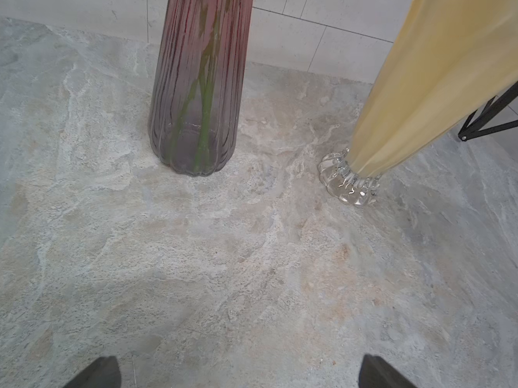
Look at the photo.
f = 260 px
In the gripper's frame, what is the left/right and up/down move toward the yellow vase at 487,25?
A) left: 17.5cm and up: 11.7cm B) left: 17.5cm and down: 11.7cm C) right: 17.5cm and down: 11.7cm D) right: 17.5cm and up: 11.7cm
=> D)
In the gripper's frame, what is the left/right and up/down move toward the purple vase at 195,106?
A) right: 4.5cm and down: 6.2cm B) right: 4.5cm and up: 6.2cm C) left: 4.5cm and down: 6.2cm D) left: 4.5cm and up: 6.2cm
=> D)
How far to go forward till I'm level with the purple vase at 195,106?
A) 20.4cm B) 81.6cm C) 40.8cm
=> A)
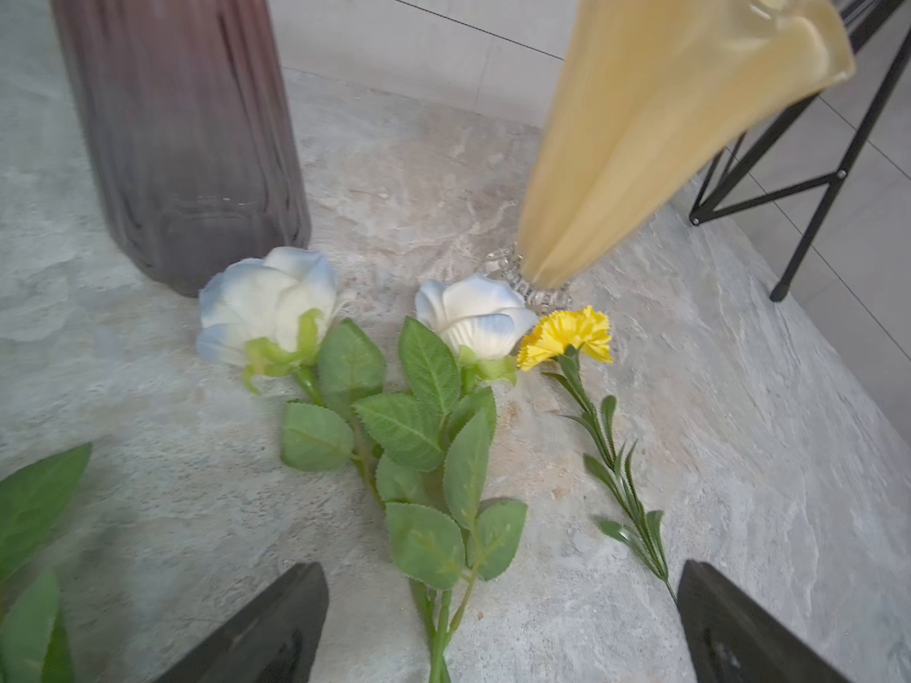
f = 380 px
In the gripper's frame, what is the left/right and up/down move toward the yellow vase at 676,72?
A) right: 7.4cm and down: 11.5cm B) left: 7.4cm and down: 11.5cm C) right: 7.4cm and up: 11.5cm D) left: 7.4cm and up: 11.5cm
=> C)
In the gripper's frame, what is the left/right and up/down move toward the ribbed purple vase at 172,65?
A) right: 13.3cm and down: 11.6cm B) right: 13.3cm and up: 11.6cm C) left: 13.3cm and up: 11.6cm D) left: 13.3cm and down: 11.6cm
=> C)
How far to go forward till I'm level with the ribbed purple vase at 172,65?
A) 12.3cm B) 6.8cm C) 22.3cm
=> A)
